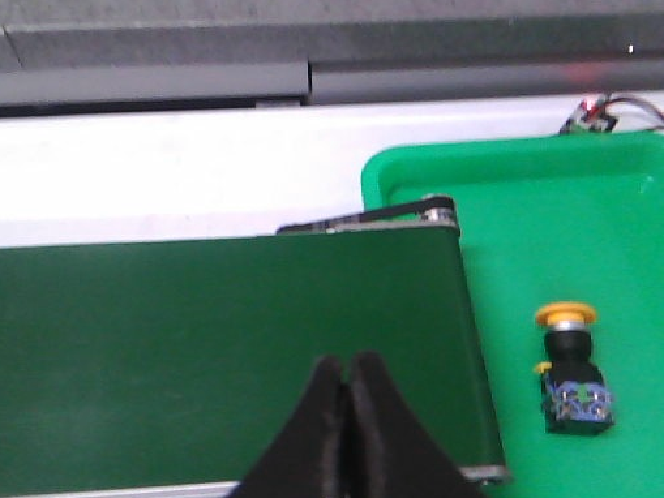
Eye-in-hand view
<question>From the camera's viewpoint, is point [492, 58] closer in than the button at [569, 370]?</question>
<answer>No</answer>
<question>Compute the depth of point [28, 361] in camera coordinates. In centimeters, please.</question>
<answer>35.2 cm</answer>
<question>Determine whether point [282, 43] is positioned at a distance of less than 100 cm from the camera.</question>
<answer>Yes</answer>
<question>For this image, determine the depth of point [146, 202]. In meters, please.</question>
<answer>0.498 m</answer>
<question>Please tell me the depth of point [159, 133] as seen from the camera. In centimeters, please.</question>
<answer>54.1 cm</answer>
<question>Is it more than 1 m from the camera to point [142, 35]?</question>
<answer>No</answer>
